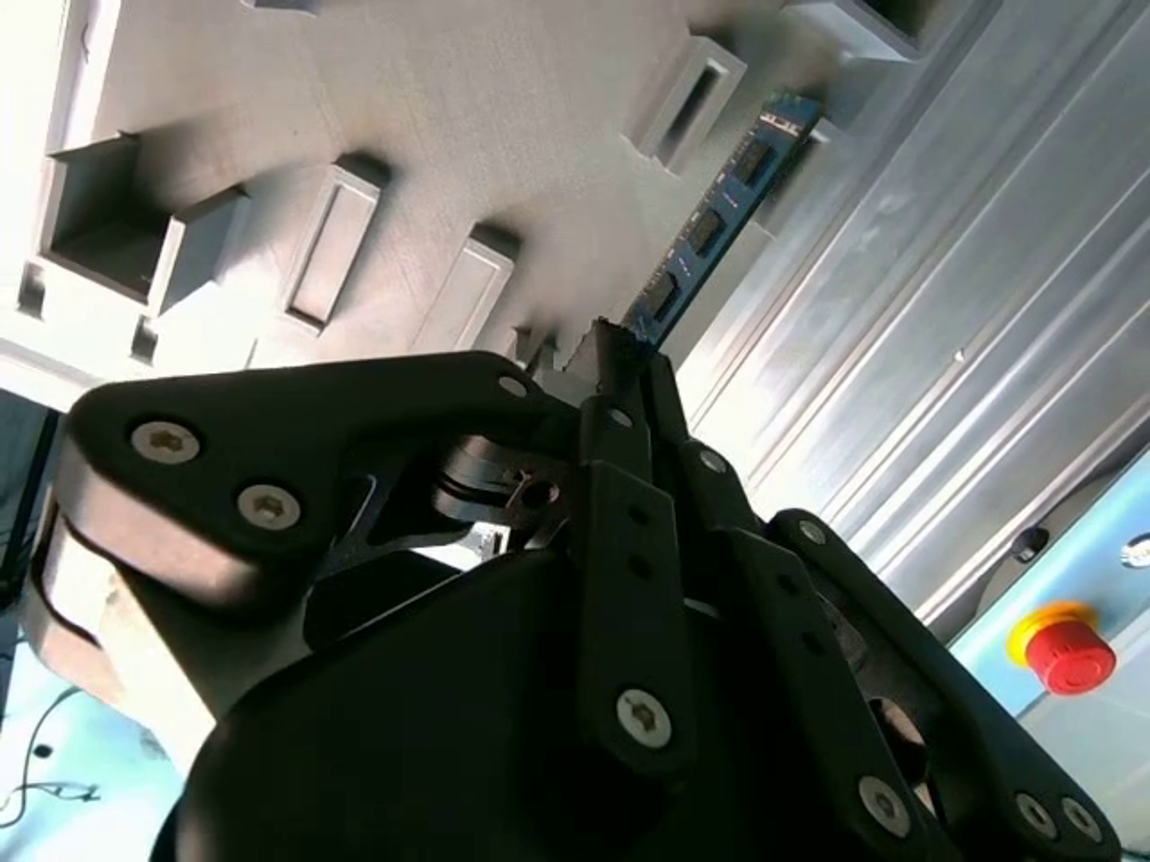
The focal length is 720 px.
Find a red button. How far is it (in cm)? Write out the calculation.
Position in the image: (1071, 659)
Endpoints: (1047, 626), (1094, 688)
Apparent size = √((1094 − 1047)² + (688 − 626)²) = 78 px
Physical size ≈ 2.9 cm
Distance = focal length × physical size / apparent size = 720 × 2.9 / 78 = 26.8 cm
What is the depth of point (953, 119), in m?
0.228
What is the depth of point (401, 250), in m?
0.239
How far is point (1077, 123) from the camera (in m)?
0.231
